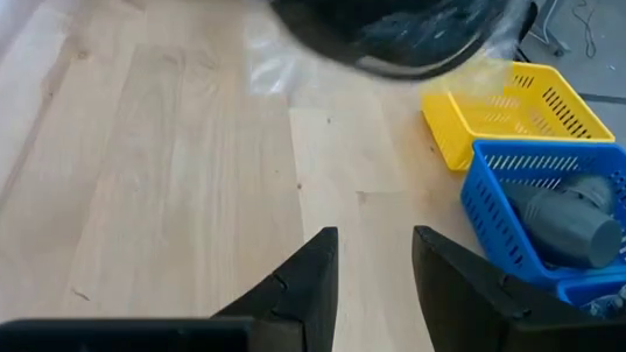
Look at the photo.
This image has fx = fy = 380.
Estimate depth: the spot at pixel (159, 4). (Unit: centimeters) 42 centimeters
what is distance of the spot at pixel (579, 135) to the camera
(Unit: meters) 0.34 meters
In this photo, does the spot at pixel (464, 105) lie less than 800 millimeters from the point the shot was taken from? Yep
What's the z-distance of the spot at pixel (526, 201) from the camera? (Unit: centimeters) 23 centimeters
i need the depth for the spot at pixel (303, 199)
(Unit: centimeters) 29 centimeters
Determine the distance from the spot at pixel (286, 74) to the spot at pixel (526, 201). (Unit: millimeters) 253 millimeters
